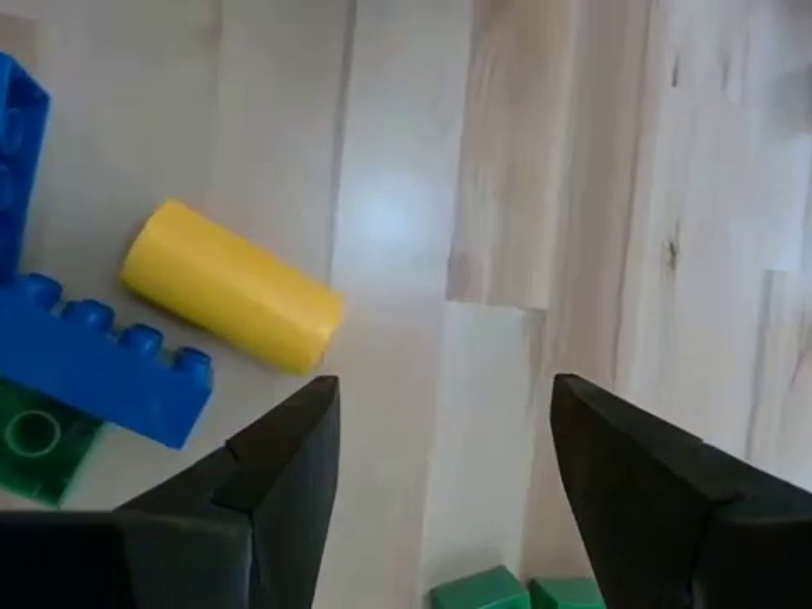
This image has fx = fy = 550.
(1) From the camera's view, which of the two is not the rightmost: the yellow cylinder at (230, 285) or the green brick at (19, 437)?
Solution: The green brick
(2) To slide the yellow cylinder at (230, 285) away from the green brick at (19, 437), which way do I push it, left or right, from the camera's view?
Solution: Right
